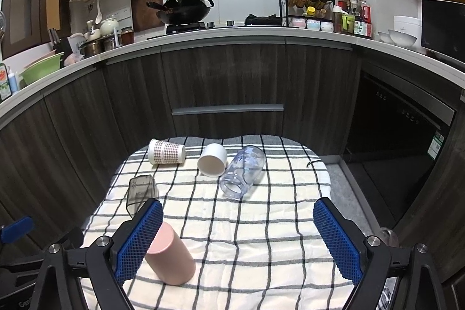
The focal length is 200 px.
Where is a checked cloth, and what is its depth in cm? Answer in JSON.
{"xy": [267, 278], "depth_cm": 26.8}
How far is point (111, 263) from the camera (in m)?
0.06
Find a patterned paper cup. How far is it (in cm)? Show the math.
Location: (161, 152)
Edges: (166, 141), (166, 163)
Apparent size = 163 − 141 = 22 px
True size ≈ 5.9 cm
Distance = focal length × true size / apparent size = 200 × 5.9 / 22 = 53.6 cm
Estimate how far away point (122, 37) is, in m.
1.11
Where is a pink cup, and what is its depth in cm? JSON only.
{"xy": [168, 256], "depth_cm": 22.2}
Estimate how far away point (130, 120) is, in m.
1.03
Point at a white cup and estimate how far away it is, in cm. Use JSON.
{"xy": [212, 161], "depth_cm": 46.3}
